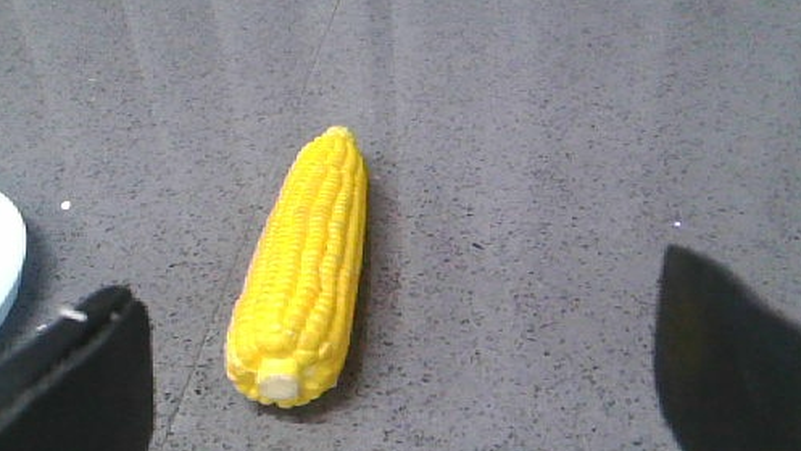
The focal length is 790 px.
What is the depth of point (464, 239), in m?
0.41
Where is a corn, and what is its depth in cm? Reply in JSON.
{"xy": [289, 332], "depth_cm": 30.5}
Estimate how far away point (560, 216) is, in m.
0.42
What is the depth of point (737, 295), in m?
0.10
